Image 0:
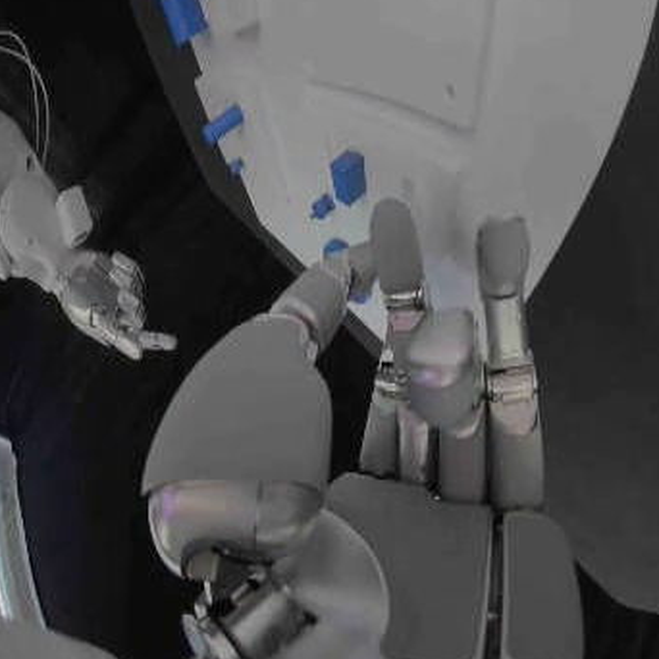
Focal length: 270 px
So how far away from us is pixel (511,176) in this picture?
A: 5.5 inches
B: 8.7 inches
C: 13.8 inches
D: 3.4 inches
D
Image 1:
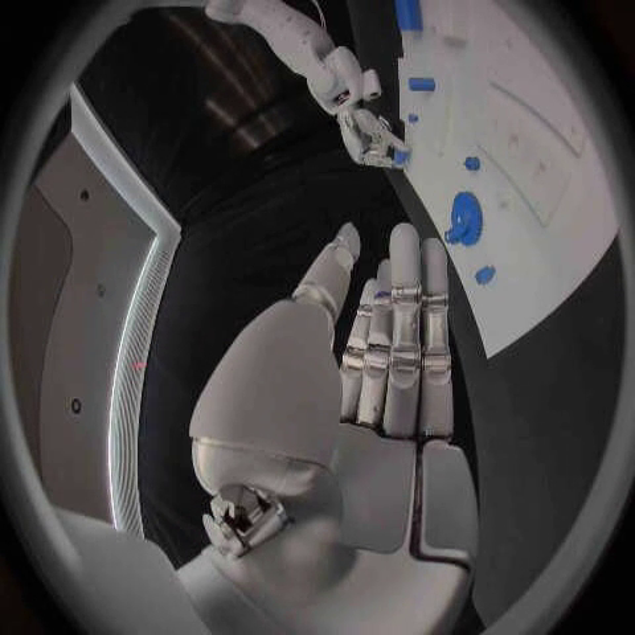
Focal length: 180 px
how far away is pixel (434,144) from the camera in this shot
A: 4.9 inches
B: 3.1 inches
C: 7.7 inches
C
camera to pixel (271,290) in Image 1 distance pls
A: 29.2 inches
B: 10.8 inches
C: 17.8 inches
A
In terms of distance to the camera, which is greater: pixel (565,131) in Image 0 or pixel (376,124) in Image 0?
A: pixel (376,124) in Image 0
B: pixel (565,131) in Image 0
A
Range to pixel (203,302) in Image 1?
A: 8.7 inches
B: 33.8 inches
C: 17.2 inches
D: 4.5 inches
B
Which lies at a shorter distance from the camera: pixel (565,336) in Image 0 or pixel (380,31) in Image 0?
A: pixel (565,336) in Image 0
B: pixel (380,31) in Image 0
B
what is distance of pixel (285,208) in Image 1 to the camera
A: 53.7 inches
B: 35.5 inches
B
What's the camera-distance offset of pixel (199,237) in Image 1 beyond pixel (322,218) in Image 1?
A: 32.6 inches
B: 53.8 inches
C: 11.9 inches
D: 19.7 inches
C
